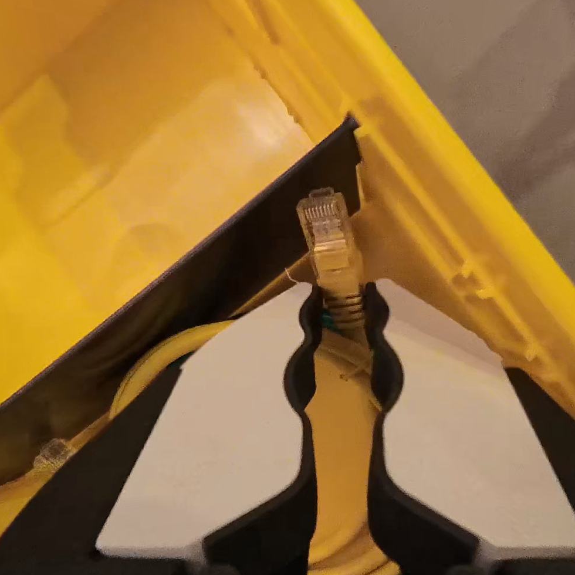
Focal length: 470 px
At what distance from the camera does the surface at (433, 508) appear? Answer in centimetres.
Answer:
Close to 6.2 centimetres.
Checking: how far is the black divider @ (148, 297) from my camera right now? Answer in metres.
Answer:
About 0.125 metres.
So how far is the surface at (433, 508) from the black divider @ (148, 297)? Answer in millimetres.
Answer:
That's roughly 88 millimetres.
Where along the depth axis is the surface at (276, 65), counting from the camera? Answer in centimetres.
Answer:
Roughly 16.3 centimetres.
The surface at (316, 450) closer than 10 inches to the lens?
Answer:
yes
